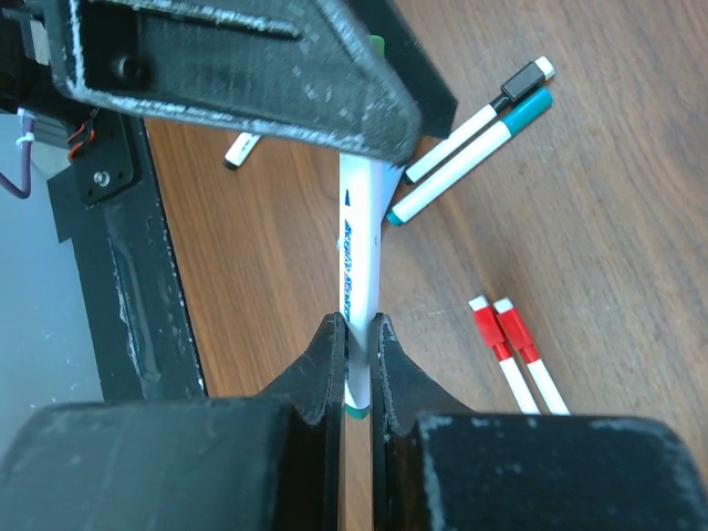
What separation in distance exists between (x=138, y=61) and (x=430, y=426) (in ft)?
0.38

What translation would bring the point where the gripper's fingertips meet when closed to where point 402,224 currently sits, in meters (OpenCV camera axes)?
(0.028, -0.051, 0.146)

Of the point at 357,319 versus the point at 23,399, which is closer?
the point at 357,319

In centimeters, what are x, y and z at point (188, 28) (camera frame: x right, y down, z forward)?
(-4.1, -5.8, 10.2)

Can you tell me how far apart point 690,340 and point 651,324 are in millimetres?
20

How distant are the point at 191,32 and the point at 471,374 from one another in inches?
9.41

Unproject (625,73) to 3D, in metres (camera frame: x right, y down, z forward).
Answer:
(0.152, -0.115, 0.248)

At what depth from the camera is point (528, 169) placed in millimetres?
267

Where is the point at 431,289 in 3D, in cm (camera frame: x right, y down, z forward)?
(4.5, 1.1, 28.7)

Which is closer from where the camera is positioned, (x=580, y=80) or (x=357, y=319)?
(x=357, y=319)

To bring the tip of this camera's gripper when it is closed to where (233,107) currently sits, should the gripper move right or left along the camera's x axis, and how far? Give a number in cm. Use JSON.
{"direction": "left", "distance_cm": 3.0}

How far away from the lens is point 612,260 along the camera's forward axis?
249mm

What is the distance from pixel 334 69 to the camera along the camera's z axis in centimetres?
9.7

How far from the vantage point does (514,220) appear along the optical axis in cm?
26.9

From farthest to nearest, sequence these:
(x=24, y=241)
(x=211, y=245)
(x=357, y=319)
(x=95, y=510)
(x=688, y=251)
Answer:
(x=24, y=241), (x=211, y=245), (x=688, y=251), (x=357, y=319), (x=95, y=510)

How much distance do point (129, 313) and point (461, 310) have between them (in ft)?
0.94

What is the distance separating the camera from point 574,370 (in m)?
0.25

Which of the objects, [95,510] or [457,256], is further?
[457,256]

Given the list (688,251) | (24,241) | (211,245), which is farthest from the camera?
(24,241)

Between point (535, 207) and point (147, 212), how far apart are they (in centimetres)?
31.6

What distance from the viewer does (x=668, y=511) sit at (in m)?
0.03

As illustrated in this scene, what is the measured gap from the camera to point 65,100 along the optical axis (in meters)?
0.36

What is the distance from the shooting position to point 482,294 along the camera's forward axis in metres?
0.28

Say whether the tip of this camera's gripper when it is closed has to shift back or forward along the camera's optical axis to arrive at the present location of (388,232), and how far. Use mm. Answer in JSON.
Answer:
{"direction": "forward", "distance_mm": 150}

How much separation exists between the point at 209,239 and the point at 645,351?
0.32m

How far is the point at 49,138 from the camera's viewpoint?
1.406 ft

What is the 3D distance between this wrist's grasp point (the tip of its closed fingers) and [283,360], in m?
0.19
